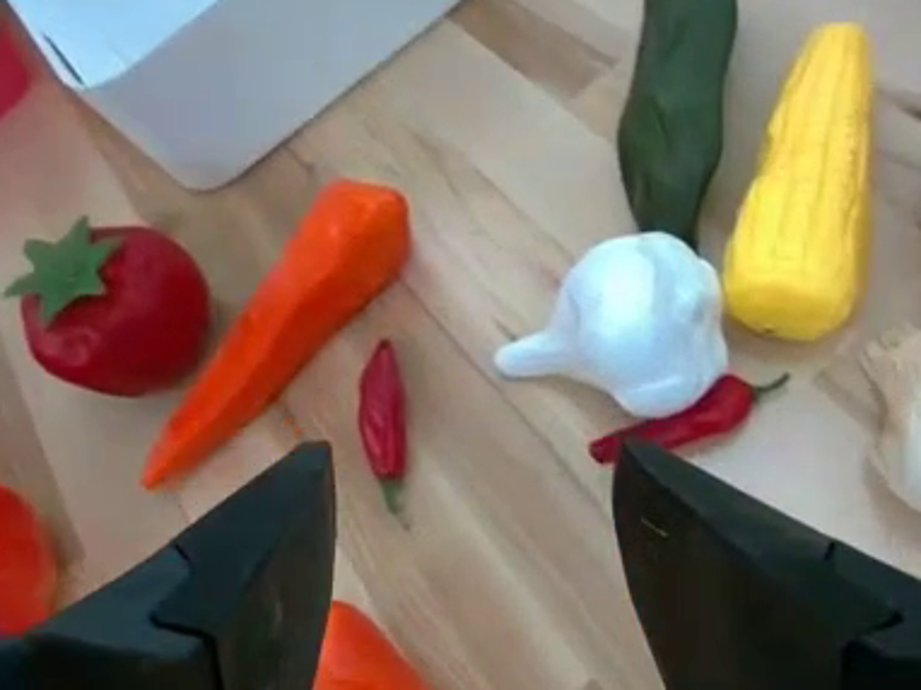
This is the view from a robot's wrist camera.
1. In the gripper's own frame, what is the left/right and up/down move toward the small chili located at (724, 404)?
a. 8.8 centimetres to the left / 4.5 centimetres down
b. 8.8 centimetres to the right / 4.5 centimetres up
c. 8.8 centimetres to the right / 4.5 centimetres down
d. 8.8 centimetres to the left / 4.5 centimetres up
c
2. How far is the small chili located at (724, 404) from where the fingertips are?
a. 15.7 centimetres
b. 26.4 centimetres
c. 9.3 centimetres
a
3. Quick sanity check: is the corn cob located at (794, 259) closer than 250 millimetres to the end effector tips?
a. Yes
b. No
a
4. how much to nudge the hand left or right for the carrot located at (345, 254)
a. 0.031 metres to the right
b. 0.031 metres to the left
b
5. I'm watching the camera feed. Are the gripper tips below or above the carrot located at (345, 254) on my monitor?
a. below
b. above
a
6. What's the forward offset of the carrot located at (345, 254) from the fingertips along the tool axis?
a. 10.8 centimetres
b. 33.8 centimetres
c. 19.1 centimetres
c
